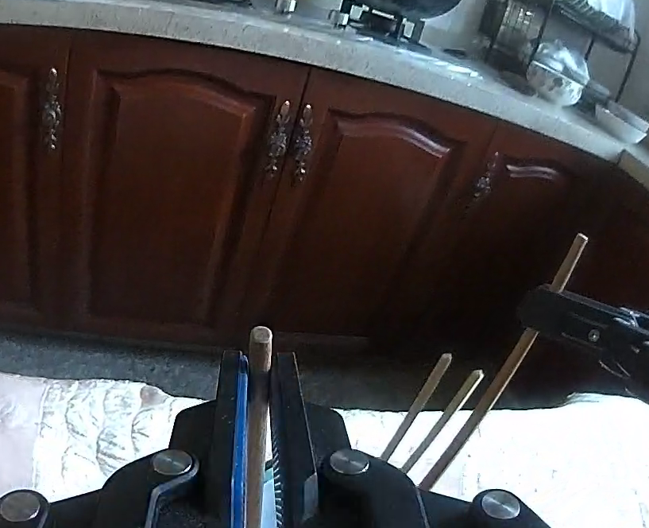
Prompt: The dish rack near (562, 27): more than 60 cm from the lens or not? Answer yes or no.
Response: Yes

Prompt: Give me the direct distance from the spot at pixel (341, 308) to the dish rack near (562, 27).
Response: Approximately 107.0 cm

Prompt: how far away is the spot at pixel (222, 211) from the camera in this shot
Response: Approximately 88.4 cm

Prompt: At what distance from the camera does the spot at pixel (465, 251) appear?
Response: Approximately 107.4 cm

Prompt: camera to the spot at pixel (341, 308) distance pls
Response: Approximately 110.0 cm

Prompt: If I'm looking through this camera, how far away is the spot at pixel (557, 85)?
Response: Approximately 104.0 cm

Prompt: If you measured straight from the spot at pixel (385, 122) to the spot at pixel (325, 3) with a ruler, what would you get?
Response: Approximately 53.6 cm

